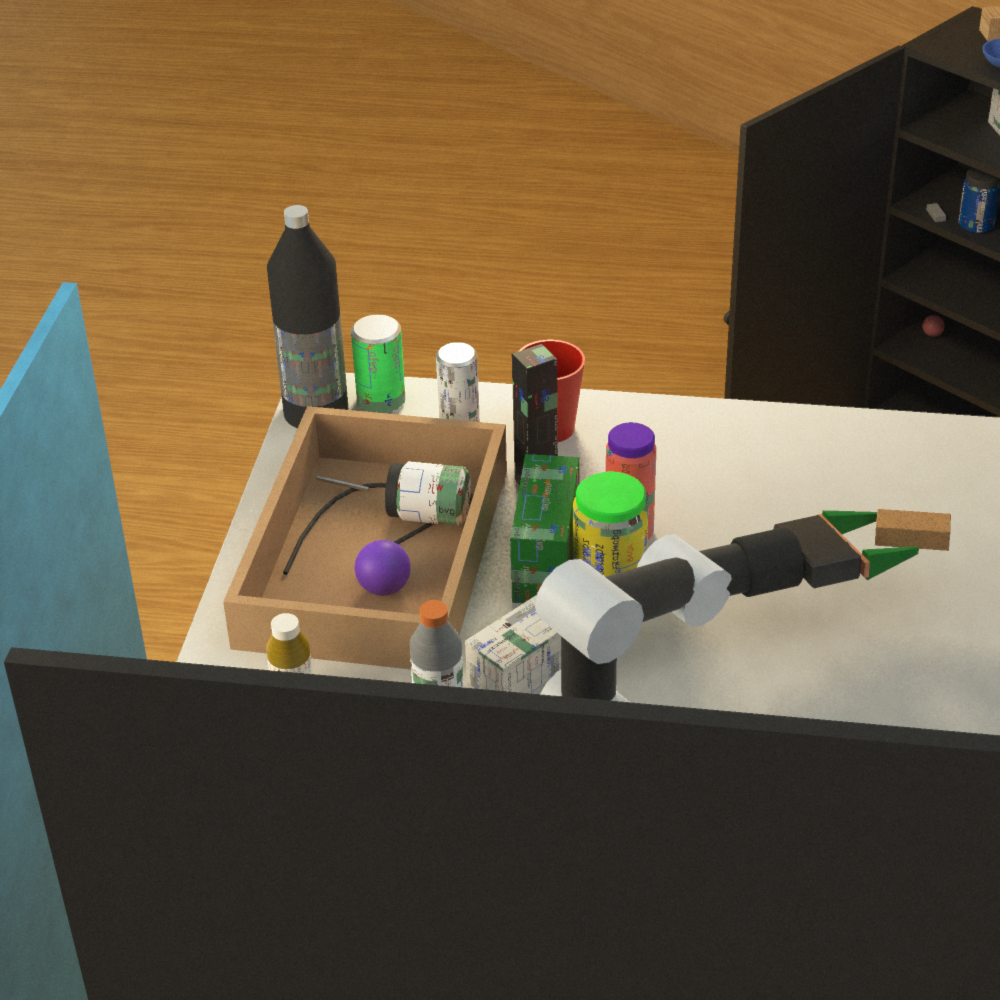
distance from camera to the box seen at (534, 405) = 2.44 m
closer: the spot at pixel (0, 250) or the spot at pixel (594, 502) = The spot at pixel (594, 502)
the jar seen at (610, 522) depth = 2.27 m
